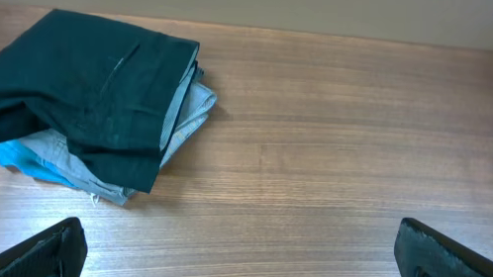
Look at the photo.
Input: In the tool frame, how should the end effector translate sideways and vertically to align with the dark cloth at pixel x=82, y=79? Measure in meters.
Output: Move 0.217 m left and 0.068 m down.
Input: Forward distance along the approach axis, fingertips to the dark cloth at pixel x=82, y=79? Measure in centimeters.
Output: 34.1 cm or so.
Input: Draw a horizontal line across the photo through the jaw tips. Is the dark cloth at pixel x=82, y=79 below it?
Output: No.
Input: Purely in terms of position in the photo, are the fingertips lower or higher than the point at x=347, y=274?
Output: In the photo, the fingertips appear higher than the point at x=347, y=274.
